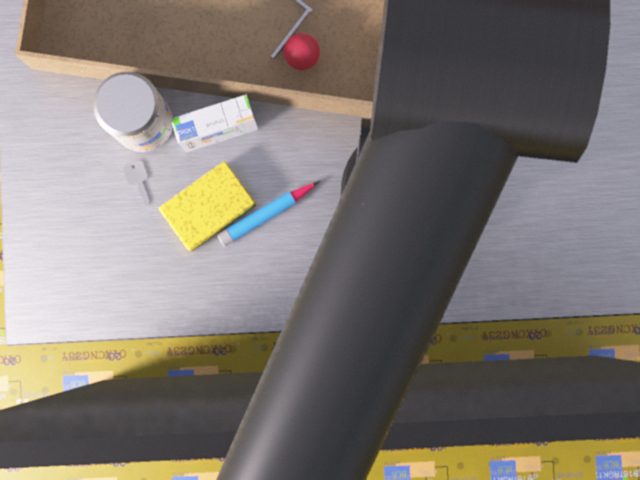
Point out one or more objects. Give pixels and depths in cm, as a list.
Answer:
- ball [301, 51]: 130.1 cm
- can [133, 111]: 121.7 cm

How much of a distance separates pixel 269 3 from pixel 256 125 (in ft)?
0.469

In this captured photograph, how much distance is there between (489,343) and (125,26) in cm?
87.4

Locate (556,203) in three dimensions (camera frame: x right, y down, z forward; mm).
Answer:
(259, -40, 1332)

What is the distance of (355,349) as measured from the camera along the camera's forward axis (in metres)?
0.687

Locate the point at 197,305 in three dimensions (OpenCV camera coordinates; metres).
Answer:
(-0.134, 0.071, 1.326)

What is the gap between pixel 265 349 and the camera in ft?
6.392

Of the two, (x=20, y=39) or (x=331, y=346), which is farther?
(x=20, y=39)

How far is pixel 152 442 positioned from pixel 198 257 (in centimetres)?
42.3

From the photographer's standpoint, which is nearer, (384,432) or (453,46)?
(453,46)

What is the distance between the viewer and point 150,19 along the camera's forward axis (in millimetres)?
1343

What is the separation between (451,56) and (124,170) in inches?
29.48

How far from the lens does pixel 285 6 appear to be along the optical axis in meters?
1.344

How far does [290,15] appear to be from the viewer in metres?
1.343

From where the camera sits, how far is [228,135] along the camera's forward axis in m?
1.315

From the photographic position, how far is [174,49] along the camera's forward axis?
134.1 centimetres

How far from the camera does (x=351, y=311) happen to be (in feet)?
2.243

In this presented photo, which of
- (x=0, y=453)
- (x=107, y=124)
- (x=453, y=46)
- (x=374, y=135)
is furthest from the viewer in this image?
(x=107, y=124)
